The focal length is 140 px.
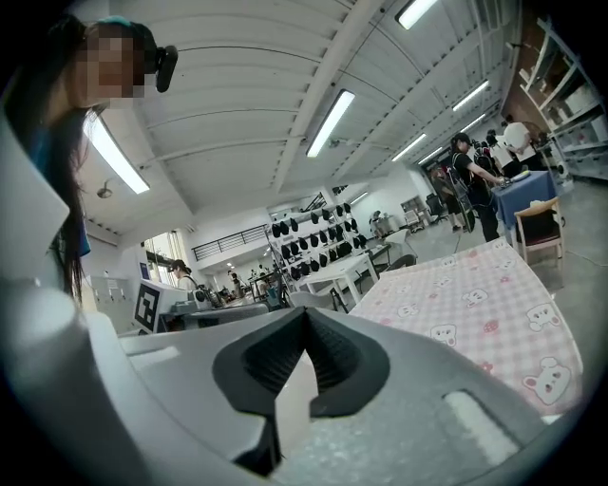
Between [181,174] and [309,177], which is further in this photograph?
[309,177]

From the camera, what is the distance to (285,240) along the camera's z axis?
102.49 inches

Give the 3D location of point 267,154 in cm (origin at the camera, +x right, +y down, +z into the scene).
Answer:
(-64.7, -141.1, 218.1)

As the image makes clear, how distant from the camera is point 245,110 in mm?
1280

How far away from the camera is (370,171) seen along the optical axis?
4.524 m

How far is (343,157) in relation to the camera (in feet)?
10.511

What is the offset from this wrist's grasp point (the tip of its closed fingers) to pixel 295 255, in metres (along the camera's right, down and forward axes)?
(-0.167, 0.272, 2.422)

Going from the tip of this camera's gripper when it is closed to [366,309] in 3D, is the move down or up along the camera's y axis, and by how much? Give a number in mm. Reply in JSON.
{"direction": "down", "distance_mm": 279}

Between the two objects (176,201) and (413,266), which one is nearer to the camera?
(413,266)

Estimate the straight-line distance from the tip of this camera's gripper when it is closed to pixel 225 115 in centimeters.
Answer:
205.3

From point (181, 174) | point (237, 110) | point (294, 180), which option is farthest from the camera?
point (294, 180)

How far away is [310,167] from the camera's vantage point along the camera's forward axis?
312.1 centimetres

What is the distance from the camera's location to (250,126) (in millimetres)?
1533

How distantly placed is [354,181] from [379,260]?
2.640 meters

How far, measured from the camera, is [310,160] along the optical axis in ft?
9.424

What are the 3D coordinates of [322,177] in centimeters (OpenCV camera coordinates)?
(46.8, -169.2, 379.9)

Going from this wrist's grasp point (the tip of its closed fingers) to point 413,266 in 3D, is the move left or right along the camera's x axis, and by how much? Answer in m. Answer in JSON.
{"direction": "right", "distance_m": 0.610}

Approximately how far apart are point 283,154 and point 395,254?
3.109 metres

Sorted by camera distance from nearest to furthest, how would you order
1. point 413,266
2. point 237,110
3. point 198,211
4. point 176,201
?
1. point 413,266
2. point 237,110
3. point 176,201
4. point 198,211

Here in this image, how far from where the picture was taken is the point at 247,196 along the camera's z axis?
9.928 feet

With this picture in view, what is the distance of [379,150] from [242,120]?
358.8cm

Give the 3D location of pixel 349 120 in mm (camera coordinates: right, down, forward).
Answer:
(756, -2053, 2028)

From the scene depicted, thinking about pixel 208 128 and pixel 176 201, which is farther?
pixel 176 201

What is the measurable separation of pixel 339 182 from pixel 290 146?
7.686 feet

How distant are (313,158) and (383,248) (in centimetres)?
225.9

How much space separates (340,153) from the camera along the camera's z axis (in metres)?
2.995

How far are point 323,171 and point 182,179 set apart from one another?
3082mm
